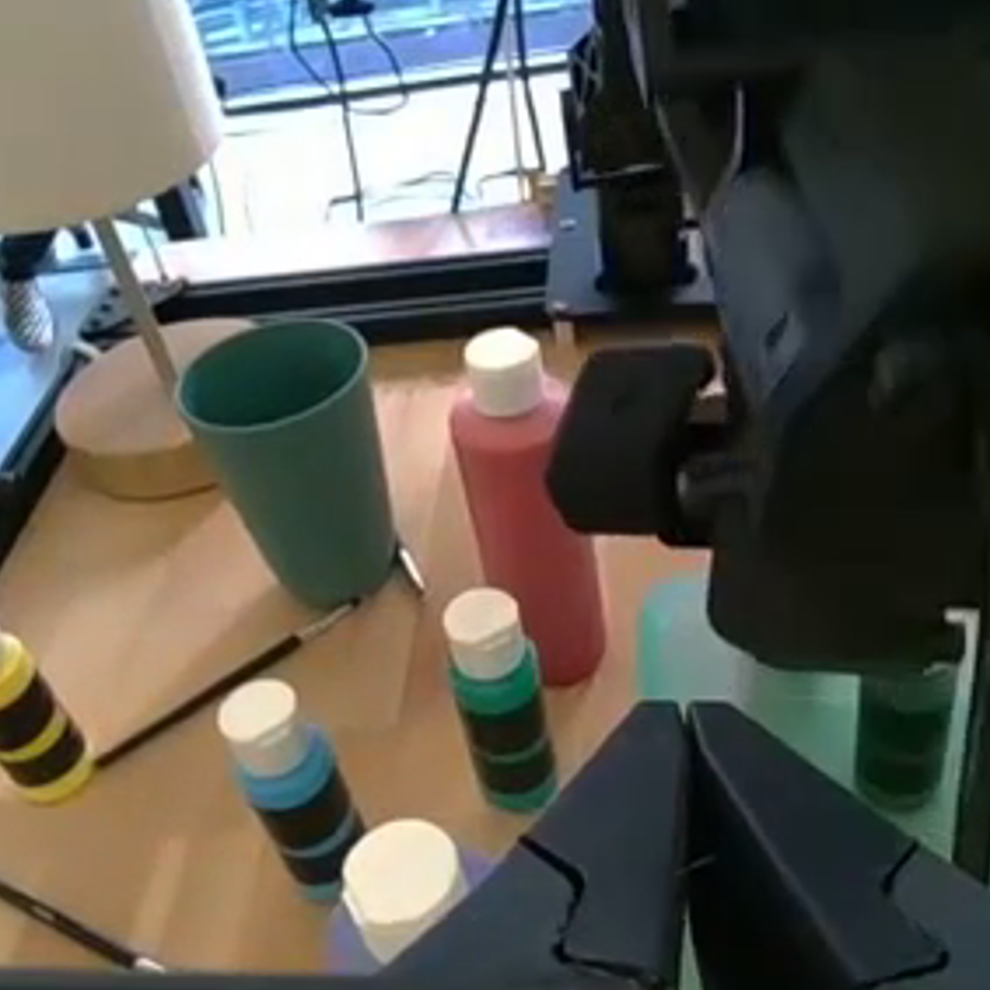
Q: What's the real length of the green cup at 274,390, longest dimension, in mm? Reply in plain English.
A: My estimate is 132mm.
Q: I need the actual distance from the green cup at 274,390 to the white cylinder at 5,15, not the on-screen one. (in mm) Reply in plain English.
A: The distance is about 189mm.
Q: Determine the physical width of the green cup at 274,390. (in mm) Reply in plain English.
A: Best guess: 70mm.
